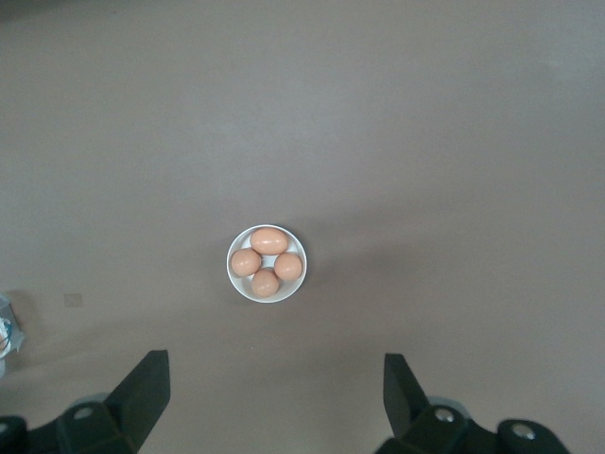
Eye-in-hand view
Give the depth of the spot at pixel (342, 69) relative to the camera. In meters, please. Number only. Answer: 0.550
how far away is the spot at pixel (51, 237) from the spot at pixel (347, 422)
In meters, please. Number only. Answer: 0.581
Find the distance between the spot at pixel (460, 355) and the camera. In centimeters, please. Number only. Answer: 61.9
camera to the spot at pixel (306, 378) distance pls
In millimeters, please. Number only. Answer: 622
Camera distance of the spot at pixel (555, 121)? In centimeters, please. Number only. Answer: 56.6
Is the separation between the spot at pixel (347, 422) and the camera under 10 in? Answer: No.
